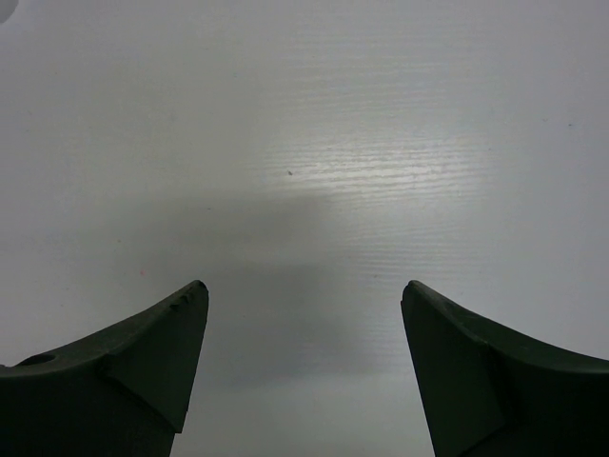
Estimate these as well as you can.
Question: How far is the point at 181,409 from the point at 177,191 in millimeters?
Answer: Around 145 millimetres

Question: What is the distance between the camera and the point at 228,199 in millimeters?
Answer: Around 231 millimetres

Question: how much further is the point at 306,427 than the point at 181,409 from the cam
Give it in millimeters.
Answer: Around 128 millimetres

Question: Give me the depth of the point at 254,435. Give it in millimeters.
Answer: Around 244 millimetres

